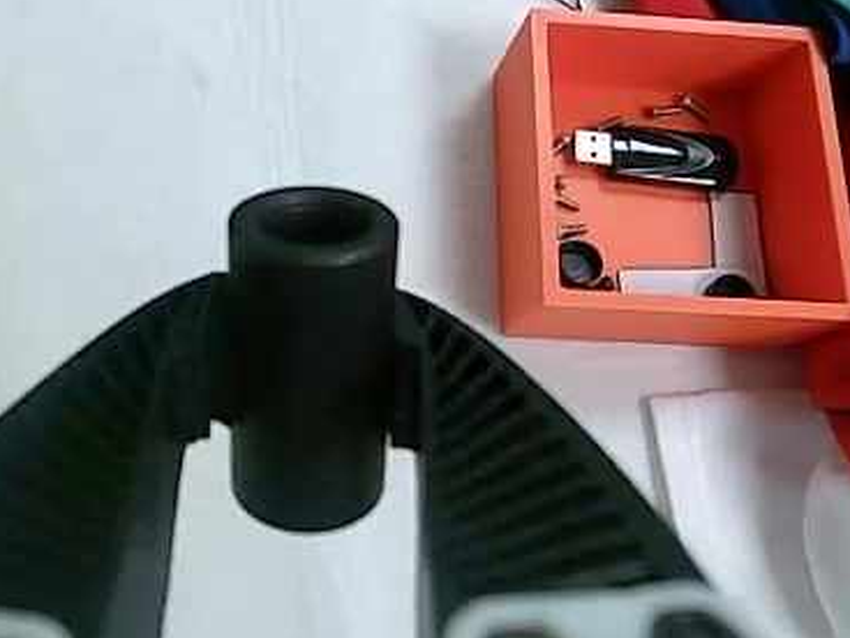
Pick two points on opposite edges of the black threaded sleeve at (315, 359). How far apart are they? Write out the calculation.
Real size ≈ 2.3 cm
Edges: (222, 361), (400, 358)
Apparent size = √((400 - 222)² + (361 - 358)²) = 178 px
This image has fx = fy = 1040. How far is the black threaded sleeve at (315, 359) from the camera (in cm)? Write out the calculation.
Distance = focal length × real size / apparent size = 1040 × 2.3 / 178 = 13.4 cm
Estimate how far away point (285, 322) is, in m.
0.12
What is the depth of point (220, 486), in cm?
33.4
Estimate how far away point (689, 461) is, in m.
0.35
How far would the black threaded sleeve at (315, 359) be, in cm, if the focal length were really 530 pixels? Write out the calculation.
Distance = focal length × real size / apparent size = 530 × 2.3 / 178 = 6.8 cm
